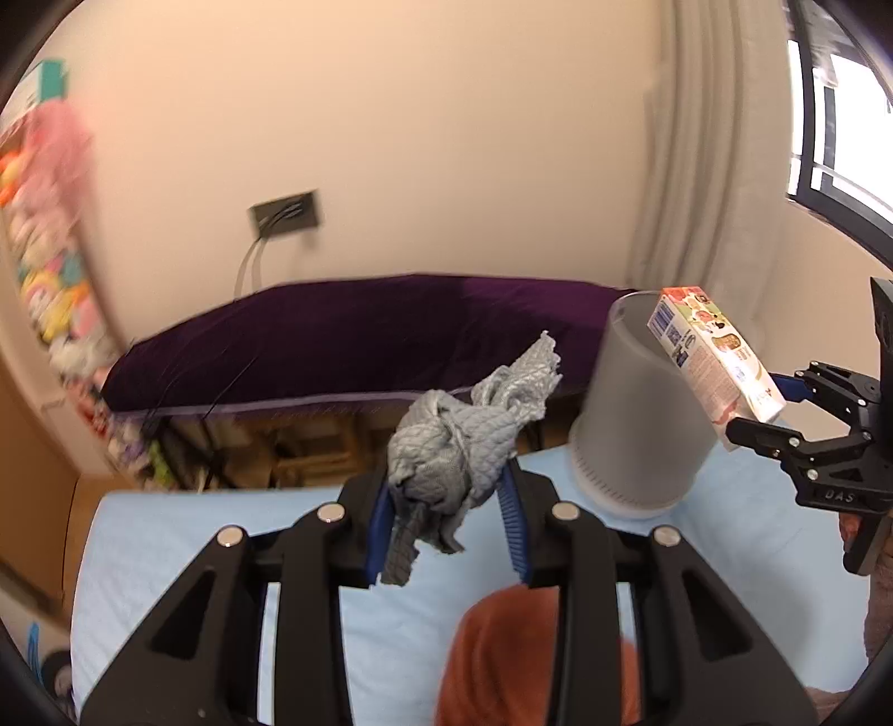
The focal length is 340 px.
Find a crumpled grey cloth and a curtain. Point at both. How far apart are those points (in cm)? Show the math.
Crumpled grey cloth: at (469, 430), depth: about 10.0 cm
Curtain: at (704, 140), depth: about 51.3 cm
Offset in the image plane: about 81.8 cm
Depth offset = 51.3 - 10.0 = 41.3 cm
Total distance = sqrt(offset in the image plane^2 + depth offset^2) = sqrt(81.8^2 + 41.3^2) = 91.6 cm
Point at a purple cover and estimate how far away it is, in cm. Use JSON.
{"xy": [358, 330], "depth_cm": 64.3}
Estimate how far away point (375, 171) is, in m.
0.686
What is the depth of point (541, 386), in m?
0.122
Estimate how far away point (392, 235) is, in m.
0.786
